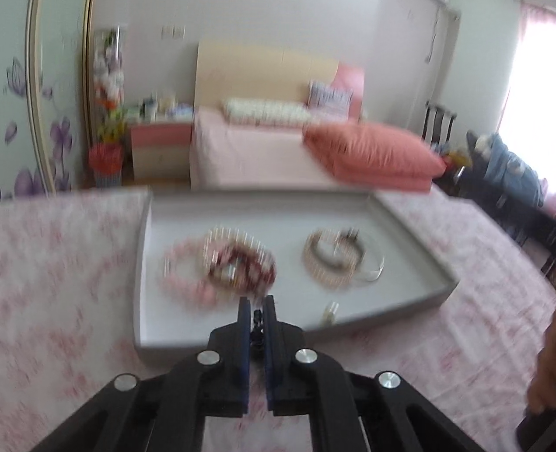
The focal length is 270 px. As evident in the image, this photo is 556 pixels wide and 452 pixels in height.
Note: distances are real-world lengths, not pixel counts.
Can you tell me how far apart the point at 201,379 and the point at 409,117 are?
3324 millimetres

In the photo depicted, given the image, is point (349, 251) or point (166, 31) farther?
point (166, 31)

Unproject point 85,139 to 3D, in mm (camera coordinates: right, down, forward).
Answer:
(-1495, -708, 1638)

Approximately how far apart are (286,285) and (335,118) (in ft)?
6.830

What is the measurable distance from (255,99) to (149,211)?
6.589 feet

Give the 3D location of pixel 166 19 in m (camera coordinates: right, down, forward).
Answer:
(-0.788, -1.580, 1.445)

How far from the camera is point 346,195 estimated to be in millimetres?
398

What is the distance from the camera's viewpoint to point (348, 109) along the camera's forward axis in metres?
2.205

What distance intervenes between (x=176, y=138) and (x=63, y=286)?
5.710ft

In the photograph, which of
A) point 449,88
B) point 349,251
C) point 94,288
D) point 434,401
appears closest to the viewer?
point 434,401

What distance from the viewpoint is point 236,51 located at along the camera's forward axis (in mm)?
1746

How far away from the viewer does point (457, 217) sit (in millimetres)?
499

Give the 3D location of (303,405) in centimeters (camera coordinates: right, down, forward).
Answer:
(0.8, 4.7, 5.9)

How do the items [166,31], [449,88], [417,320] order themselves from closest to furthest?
[417,320] → [166,31] → [449,88]

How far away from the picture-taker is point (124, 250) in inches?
9.99

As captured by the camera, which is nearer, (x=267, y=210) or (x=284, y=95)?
(x=267, y=210)

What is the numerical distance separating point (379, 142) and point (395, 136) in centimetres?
17.9

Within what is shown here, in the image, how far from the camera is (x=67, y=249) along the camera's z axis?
23.3cm

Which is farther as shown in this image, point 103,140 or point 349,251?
point 103,140

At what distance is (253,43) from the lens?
1.795 m

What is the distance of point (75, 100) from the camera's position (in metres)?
1.336

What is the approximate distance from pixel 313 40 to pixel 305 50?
0.130 meters

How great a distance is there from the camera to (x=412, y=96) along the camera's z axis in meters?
2.529
